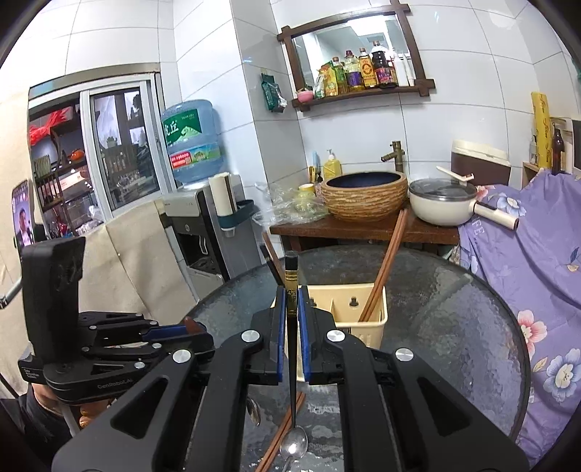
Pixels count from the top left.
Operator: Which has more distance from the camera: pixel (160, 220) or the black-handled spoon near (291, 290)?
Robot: pixel (160, 220)
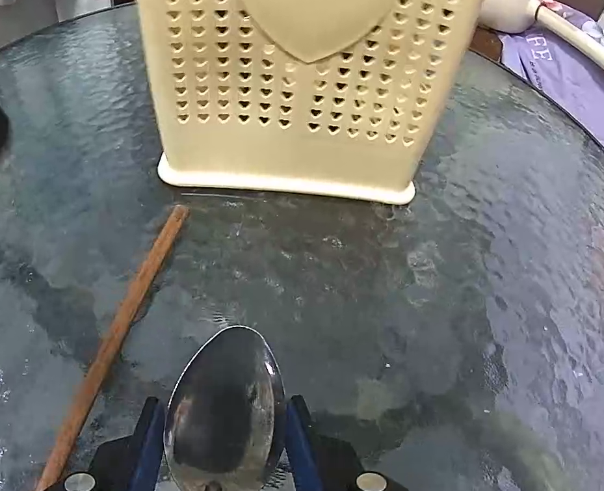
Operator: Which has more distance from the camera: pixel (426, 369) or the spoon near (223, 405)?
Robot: pixel (426, 369)
